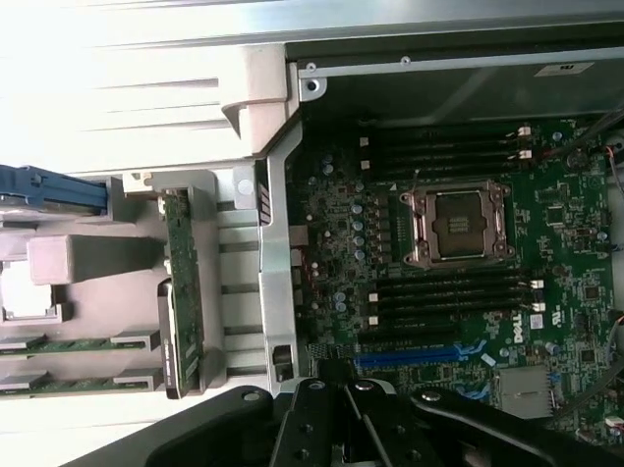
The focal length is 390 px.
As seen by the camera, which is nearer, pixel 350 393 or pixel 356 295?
pixel 350 393

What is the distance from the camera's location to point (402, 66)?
204 mm

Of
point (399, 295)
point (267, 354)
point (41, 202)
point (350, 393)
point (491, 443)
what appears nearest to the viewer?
point (491, 443)

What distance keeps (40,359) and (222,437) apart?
36.8cm

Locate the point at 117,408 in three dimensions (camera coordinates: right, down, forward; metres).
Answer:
(-0.188, 0.169, 0.366)

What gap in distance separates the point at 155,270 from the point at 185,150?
0.386 ft

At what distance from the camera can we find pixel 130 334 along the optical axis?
35.2 cm

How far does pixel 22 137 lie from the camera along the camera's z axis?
14.60 inches

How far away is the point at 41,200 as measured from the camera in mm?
248

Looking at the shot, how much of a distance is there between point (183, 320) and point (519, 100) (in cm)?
31.7

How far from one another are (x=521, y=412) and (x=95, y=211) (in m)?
0.41

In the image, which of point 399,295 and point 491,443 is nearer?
point 491,443

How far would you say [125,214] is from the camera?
34.5 cm

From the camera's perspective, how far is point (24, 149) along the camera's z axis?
1.216 feet

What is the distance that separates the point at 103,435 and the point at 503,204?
1.433ft

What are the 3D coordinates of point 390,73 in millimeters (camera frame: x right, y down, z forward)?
(42, -85, 205)

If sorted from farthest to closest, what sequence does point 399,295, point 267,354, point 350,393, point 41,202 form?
point 399,295 → point 41,202 → point 267,354 → point 350,393

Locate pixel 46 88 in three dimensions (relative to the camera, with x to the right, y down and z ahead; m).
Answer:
(-0.257, -0.140, 0.371)

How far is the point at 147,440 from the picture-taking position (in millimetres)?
79

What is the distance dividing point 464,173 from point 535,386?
20.5cm

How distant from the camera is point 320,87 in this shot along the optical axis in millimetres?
206

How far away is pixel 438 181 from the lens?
35.4 centimetres

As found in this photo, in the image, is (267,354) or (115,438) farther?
(115,438)
